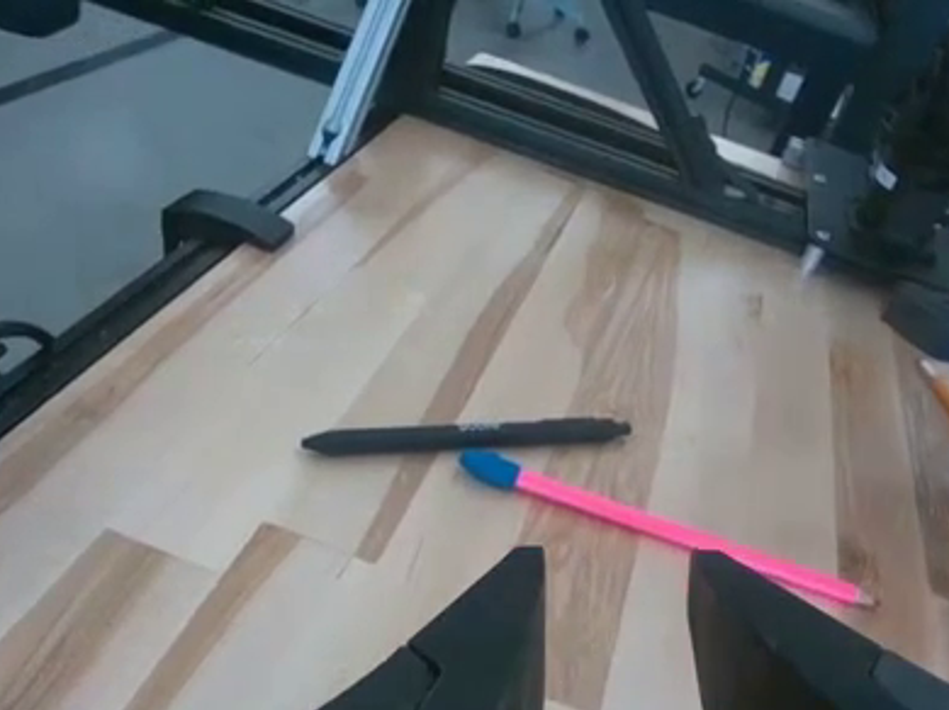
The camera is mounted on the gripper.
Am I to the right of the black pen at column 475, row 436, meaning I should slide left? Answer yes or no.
Yes
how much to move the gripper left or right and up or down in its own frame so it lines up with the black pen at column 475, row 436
Left 4.0 centimetres; down 5.9 centimetres
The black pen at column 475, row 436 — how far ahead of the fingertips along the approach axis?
21.8 centimetres
